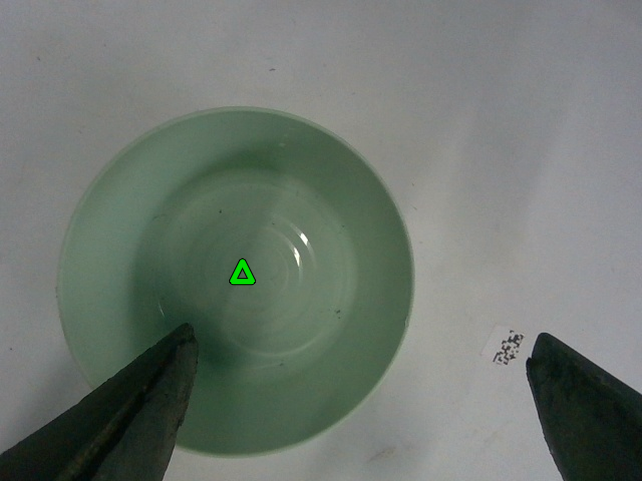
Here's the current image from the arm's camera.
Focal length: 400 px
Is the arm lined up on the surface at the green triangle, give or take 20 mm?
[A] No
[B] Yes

A

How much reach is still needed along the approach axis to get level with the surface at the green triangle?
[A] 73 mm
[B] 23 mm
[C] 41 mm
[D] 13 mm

A

